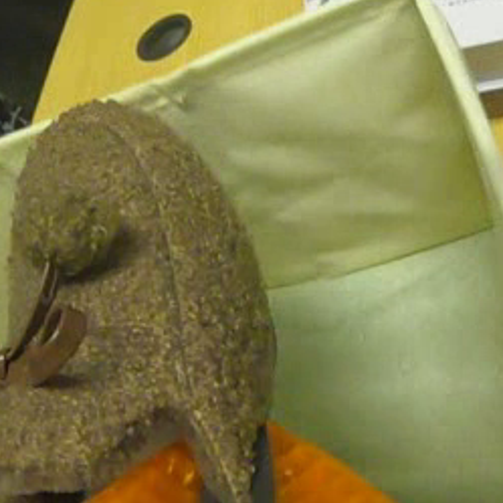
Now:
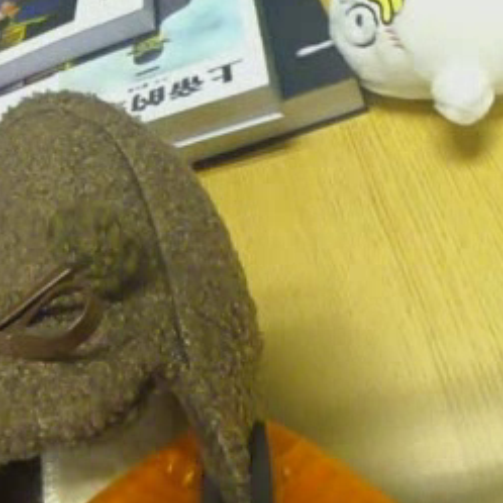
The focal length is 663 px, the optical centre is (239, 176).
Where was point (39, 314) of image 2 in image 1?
moved
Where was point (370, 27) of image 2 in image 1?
out of view
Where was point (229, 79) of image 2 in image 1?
out of view
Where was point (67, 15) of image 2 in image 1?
out of view
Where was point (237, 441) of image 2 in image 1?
on the gripper
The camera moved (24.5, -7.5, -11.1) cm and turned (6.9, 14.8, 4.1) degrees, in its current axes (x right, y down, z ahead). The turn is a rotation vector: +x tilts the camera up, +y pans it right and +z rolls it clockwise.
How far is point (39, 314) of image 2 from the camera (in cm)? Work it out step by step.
Same point in image 1: it moved, so can't triangulate
Estimated depth ≈ 14.1 cm
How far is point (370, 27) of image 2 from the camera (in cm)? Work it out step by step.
Same point in image 1: out of view, so can't triangulate
Estimated depth ≈ 40.7 cm
